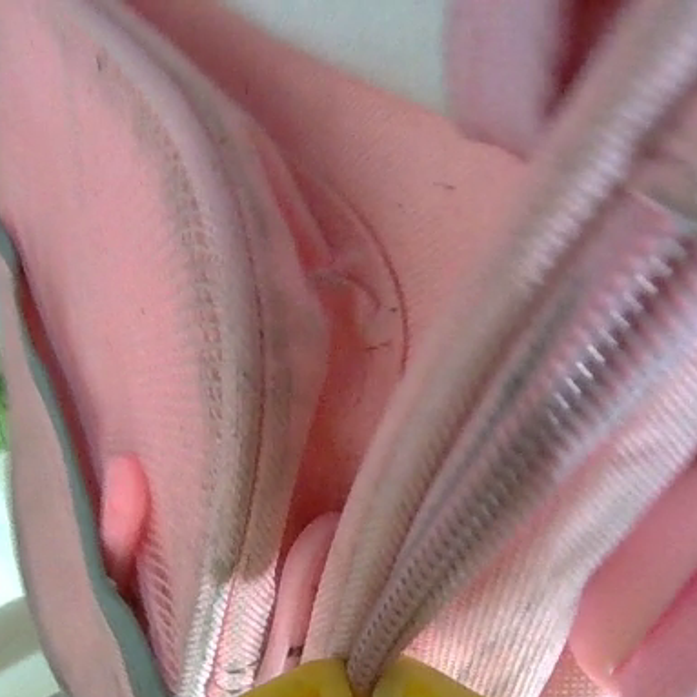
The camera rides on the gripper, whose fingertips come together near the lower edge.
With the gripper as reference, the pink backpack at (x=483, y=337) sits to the right.
